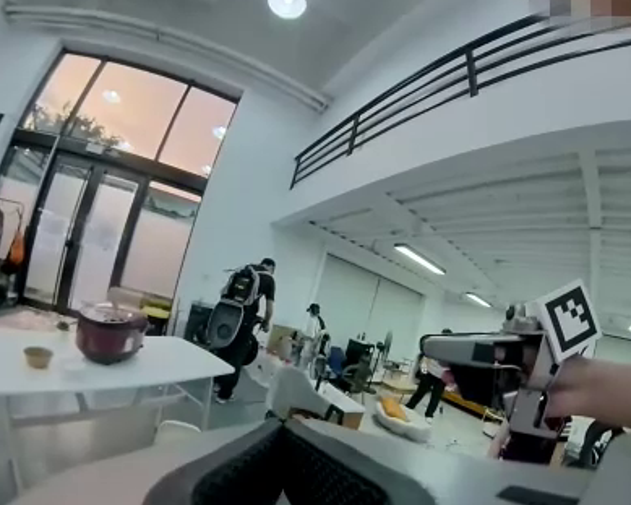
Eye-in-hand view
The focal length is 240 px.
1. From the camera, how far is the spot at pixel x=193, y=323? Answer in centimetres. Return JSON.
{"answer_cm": 258.5}
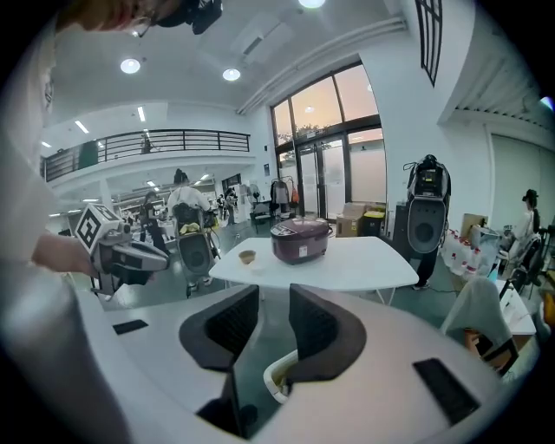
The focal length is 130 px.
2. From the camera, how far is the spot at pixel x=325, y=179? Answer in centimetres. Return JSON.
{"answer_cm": 332.1}
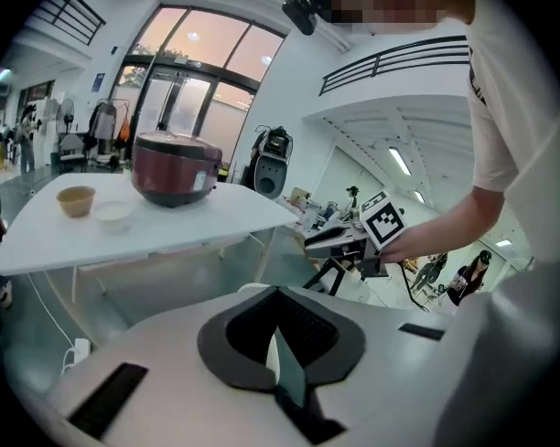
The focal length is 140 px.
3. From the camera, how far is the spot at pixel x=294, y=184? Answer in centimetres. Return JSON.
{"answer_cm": 343.9}
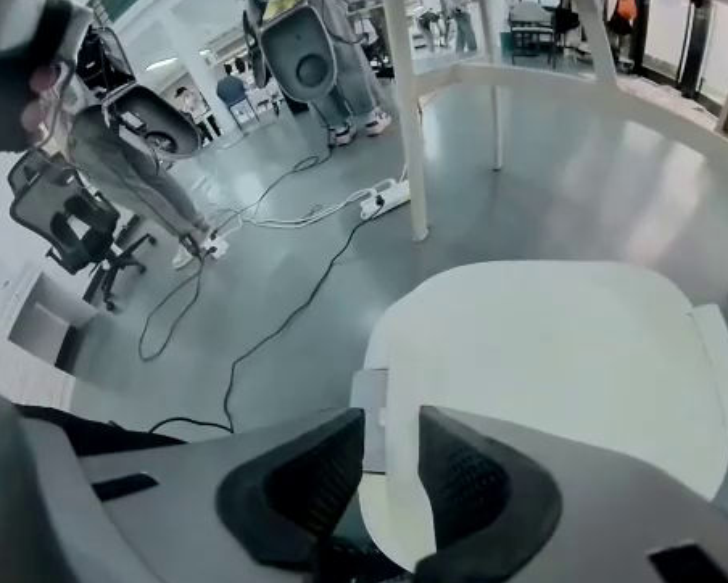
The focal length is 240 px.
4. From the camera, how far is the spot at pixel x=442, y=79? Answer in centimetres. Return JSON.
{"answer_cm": 45.4}
